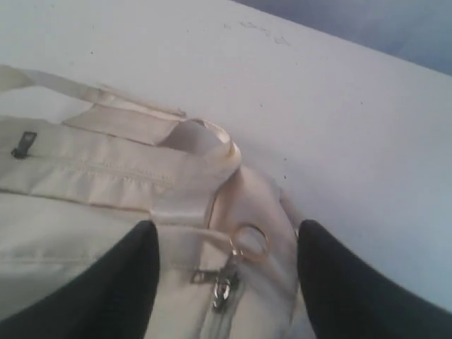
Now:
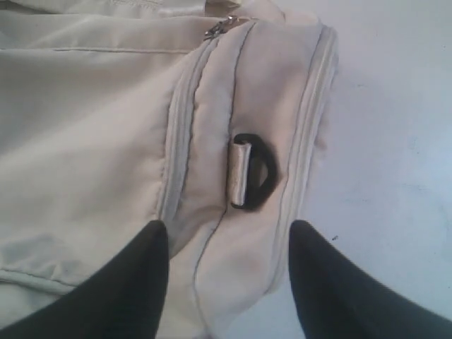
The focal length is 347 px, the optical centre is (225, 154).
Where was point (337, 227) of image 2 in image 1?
out of view
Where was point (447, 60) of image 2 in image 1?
out of view
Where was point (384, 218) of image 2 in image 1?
out of view
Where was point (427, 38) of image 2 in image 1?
[445, 175]
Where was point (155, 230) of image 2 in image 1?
on the gripper
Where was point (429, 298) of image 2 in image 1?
out of view
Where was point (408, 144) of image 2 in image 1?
hidden
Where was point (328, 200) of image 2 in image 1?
out of view
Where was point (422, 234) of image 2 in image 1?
out of view
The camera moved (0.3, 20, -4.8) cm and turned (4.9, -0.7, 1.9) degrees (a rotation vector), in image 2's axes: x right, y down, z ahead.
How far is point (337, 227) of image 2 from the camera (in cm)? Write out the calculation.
Same point in image 1: out of view, so can't triangulate
Depth by eye ≈ 36.6 cm
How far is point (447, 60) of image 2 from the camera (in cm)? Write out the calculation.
Same point in image 1: out of view, so can't triangulate
Depth by eye ≈ 44.0 cm
